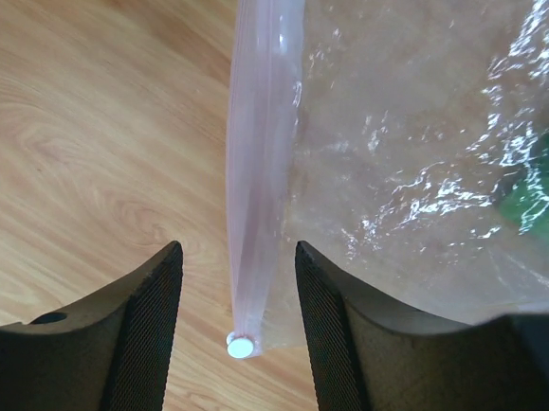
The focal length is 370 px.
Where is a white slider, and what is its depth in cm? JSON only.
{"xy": [242, 347], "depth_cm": 23.2}
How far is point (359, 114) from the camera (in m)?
0.204
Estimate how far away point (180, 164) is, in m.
0.208
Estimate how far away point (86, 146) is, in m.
0.202
